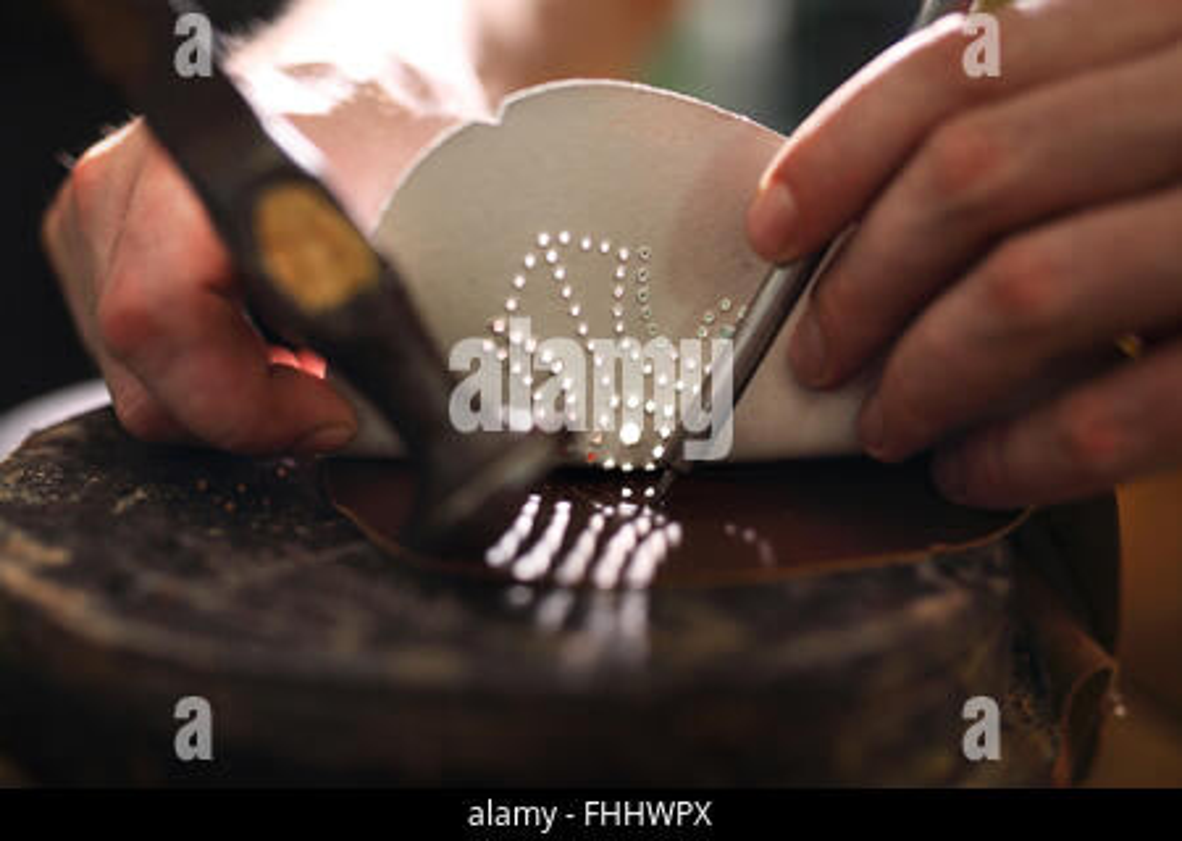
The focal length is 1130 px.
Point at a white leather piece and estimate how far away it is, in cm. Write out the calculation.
Pixel: (621, 203)
Edges: (421, 161), (862, 382)
Span in pixels = √((862 − 421)² + (382 − 161)²) = 493 px
True span ≈ 11.0 cm
Distance from the camera = focal length × true span ÷ span in pixels = 1130 × 11.0 ÷ 493 = 25.2 cm
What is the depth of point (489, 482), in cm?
20.6
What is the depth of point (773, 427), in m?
0.26
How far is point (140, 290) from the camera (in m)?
0.24
